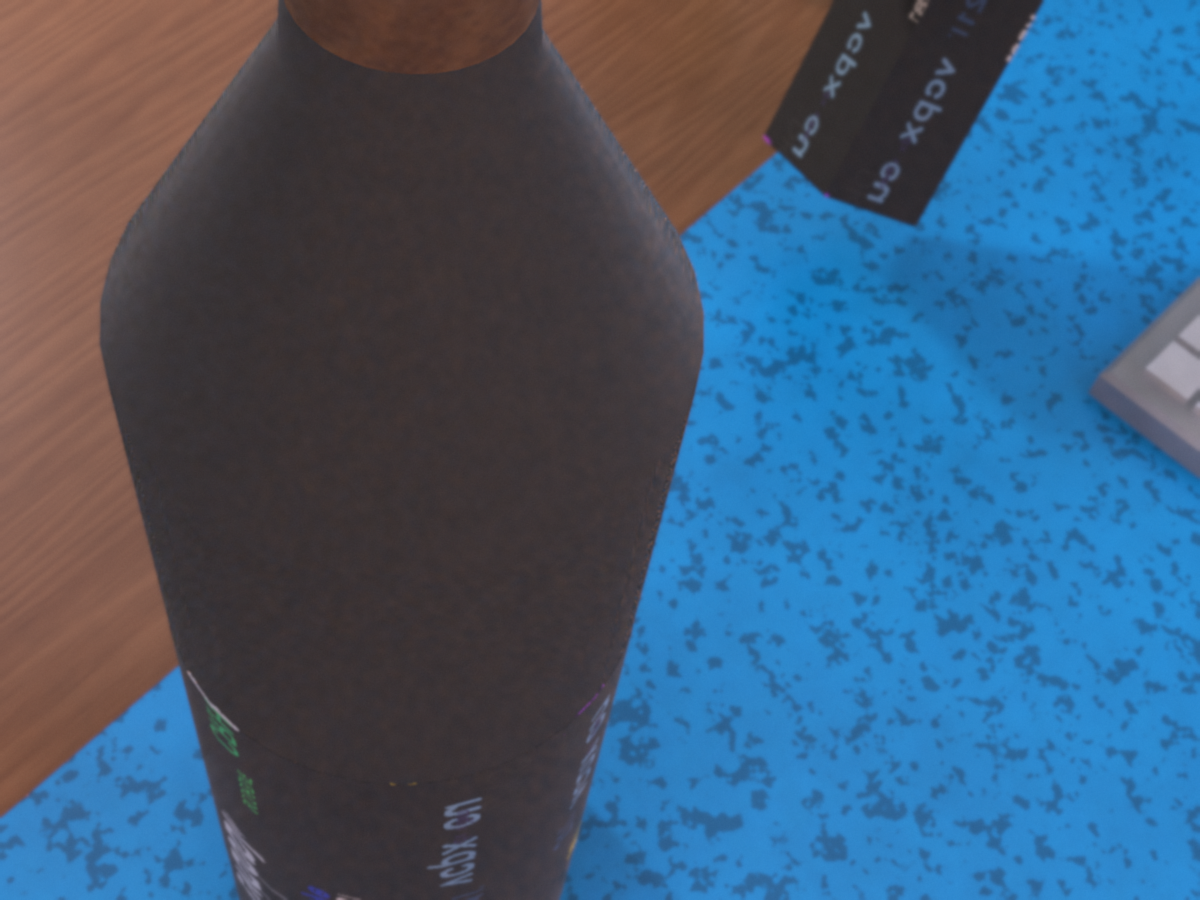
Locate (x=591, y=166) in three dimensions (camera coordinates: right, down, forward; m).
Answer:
(-0.001, -0.036, 0.215)

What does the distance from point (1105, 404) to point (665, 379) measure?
0.34 m

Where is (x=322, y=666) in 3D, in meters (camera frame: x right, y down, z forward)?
(-0.041, 0.032, 0.251)

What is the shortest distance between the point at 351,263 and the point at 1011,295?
39.9 centimetres

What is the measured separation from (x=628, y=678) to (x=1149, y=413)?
0.19 metres

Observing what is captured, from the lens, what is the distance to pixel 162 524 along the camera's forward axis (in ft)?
0.80

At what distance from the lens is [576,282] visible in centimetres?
21.4

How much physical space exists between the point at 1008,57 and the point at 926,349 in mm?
96

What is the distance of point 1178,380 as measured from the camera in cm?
52.9

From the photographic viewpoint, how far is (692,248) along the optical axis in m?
0.56

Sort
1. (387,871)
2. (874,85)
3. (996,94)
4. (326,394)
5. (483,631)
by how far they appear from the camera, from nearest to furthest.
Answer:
(326,394)
(483,631)
(387,871)
(874,85)
(996,94)

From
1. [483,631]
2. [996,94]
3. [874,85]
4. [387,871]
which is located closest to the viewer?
[483,631]

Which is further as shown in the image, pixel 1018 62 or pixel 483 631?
pixel 1018 62

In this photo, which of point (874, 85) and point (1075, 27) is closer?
point (874, 85)

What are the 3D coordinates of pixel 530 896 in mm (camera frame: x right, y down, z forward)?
(-16, 101, 380)

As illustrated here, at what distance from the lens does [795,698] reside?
0.48 meters

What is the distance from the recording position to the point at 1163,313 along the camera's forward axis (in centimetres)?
54.9

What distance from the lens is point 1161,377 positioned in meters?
0.53

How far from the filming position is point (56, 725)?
1.473 ft

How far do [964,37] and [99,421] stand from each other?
28.1cm

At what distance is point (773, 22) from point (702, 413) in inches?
7.01

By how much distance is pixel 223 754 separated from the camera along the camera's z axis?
31.2 centimetres

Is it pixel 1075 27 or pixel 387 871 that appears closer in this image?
pixel 387 871
